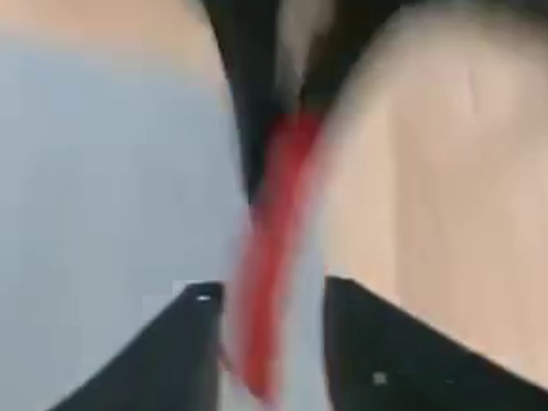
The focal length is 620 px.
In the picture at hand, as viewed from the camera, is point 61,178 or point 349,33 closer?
point 349,33

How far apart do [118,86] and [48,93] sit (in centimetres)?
4.0

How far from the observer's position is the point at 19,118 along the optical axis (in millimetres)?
304

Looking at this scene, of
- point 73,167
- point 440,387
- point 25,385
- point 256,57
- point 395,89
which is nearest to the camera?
point 440,387

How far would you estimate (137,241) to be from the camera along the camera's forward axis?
29.0 centimetres

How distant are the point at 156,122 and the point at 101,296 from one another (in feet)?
0.36

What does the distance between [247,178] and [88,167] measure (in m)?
0.15

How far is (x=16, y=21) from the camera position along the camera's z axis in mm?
339

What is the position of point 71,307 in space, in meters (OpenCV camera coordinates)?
(-0.089, 0.044, 0.260)

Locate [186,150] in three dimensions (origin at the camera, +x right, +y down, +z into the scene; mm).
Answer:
(-48, -30, 331)

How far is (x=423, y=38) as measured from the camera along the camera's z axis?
0.47m

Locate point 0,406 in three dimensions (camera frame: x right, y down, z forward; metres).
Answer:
(-0.106, 0.078, 0.229)

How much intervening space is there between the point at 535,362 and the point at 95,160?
24.9 cm

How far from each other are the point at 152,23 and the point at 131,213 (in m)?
0.14

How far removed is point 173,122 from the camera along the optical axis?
0.34m

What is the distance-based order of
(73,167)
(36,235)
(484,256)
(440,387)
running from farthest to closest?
(484,256) → (73,167) → (36,235) → (440,387)

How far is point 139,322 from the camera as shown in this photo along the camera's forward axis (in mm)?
268

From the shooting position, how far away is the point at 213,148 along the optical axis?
0.34m

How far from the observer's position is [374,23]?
16.5 cm

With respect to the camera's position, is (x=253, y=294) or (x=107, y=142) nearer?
(x=253, y=294)

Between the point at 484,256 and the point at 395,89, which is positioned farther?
the point at 395,89

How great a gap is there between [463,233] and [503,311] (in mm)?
49

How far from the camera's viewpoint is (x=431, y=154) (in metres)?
0.40
